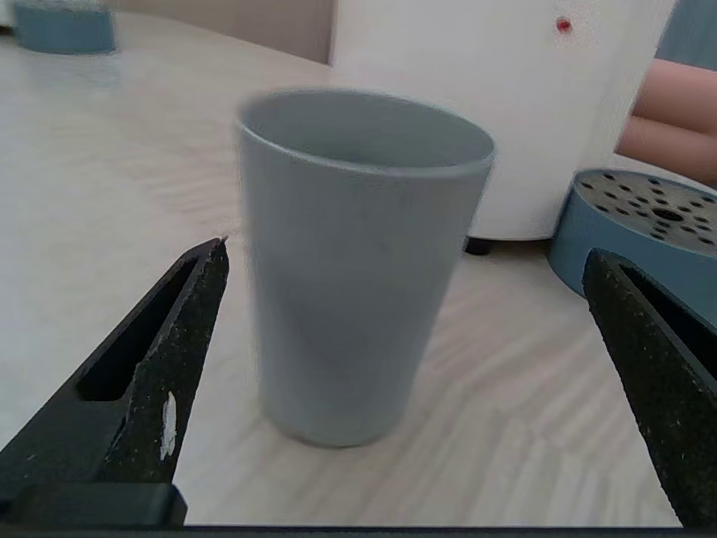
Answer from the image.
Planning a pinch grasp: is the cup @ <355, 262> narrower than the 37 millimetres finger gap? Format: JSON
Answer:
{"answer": false}
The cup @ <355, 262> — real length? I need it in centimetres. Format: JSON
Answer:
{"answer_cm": 12.7}
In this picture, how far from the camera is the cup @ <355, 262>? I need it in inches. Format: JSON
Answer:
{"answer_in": 5.2}
